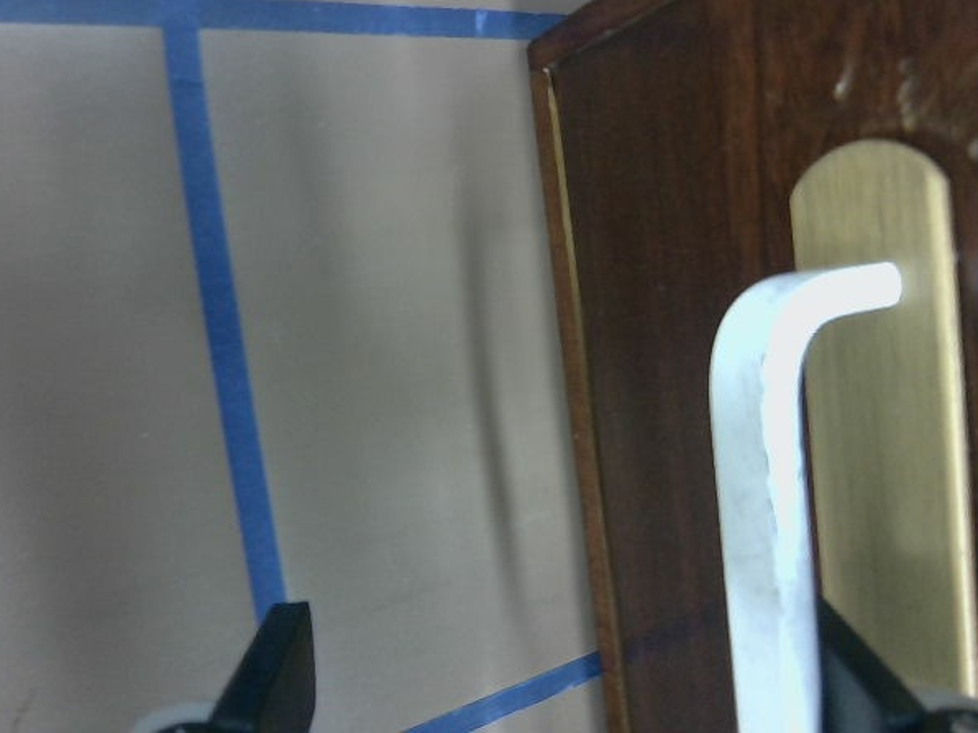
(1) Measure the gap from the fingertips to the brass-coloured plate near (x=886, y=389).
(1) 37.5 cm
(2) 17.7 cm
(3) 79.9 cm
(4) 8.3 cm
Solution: (4)
